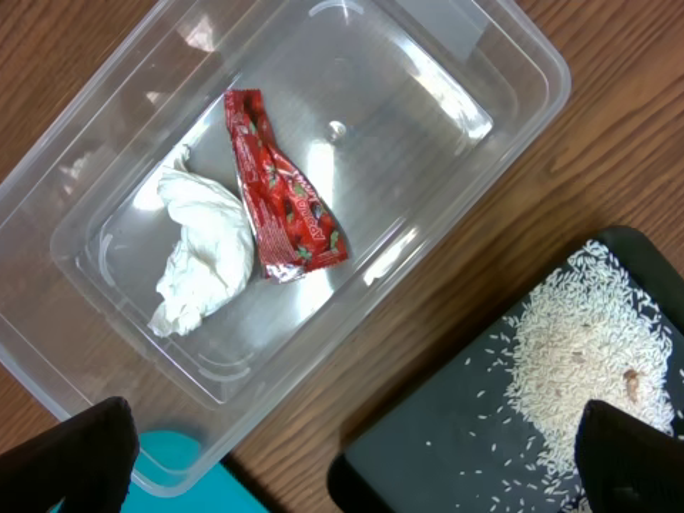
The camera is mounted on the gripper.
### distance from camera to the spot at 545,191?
About 0.329 meters

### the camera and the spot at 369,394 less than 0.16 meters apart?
No

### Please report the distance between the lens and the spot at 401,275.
About 0.239 meters

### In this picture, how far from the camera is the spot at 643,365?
About 0.334 meters

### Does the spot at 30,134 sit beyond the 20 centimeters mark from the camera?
Yes

